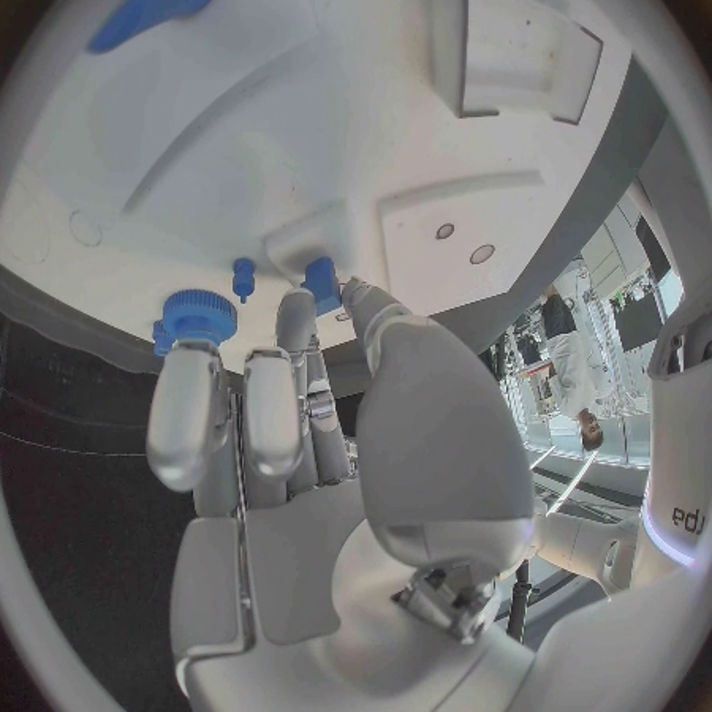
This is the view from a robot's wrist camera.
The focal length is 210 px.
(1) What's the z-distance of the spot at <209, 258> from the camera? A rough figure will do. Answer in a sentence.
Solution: Along the camera's viewing axis, the spot at <209, 258> is 4 inches out.
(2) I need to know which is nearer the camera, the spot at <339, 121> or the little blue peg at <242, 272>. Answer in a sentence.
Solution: Of the spot at <339, 121> and the little blue peg at <242, 272>, the camera is closer to the spot at <339, 121>.
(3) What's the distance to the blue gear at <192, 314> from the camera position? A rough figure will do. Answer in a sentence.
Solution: Seen from the camera, the blue gear at <192, 314> lies at a depth of 5 inches.
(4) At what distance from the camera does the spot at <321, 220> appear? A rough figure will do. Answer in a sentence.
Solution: Relative to the camera, the spot at <321, 220> sits at a depth of 4 inches.
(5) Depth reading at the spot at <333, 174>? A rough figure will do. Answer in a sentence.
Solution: The camera is separated from the spot at <333, 174> by 3 inches.
